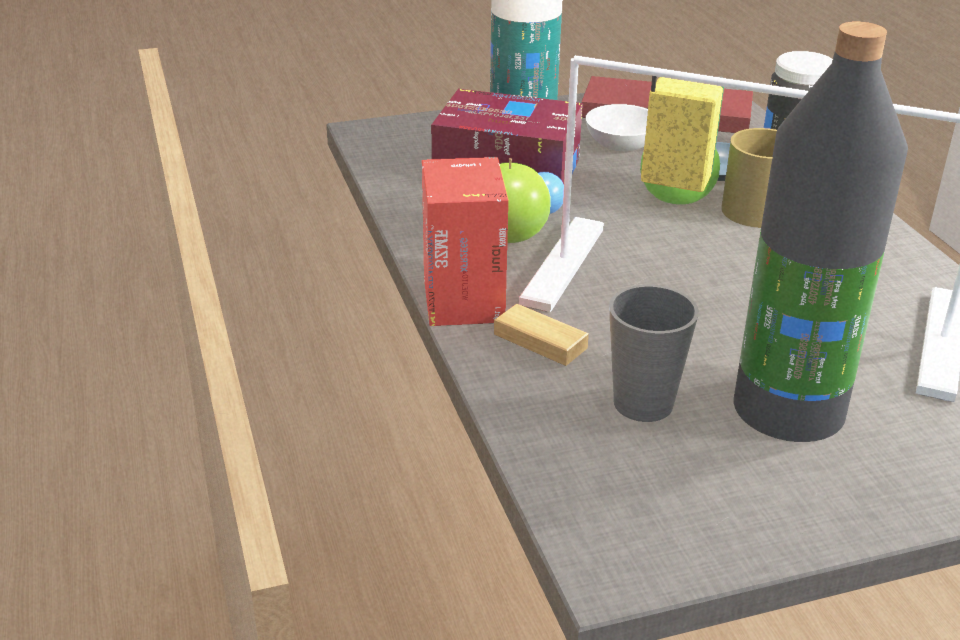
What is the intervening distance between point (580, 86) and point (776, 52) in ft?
2.07

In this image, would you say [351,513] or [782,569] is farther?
[351,513]

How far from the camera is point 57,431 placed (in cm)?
192.4

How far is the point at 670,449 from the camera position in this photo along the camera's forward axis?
0.90m

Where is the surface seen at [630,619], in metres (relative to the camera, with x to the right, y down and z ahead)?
(0.097, 0.192, 0.761)

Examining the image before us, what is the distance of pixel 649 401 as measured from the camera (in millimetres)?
913

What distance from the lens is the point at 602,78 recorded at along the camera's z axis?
4.766ft

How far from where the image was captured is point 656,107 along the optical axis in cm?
99.9

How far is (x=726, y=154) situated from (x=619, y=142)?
120 millimetres

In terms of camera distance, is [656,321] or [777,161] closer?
[777,161]

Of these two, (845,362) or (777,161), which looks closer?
(777,161)

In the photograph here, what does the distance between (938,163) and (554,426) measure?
2.16 metres

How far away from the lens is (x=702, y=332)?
40.61 inches

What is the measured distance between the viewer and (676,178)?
102.6 centimetres

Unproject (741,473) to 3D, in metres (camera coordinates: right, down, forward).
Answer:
(0.194, 0.114, 0.877)

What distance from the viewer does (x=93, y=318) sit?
2199mm

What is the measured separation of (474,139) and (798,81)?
1.114 feet
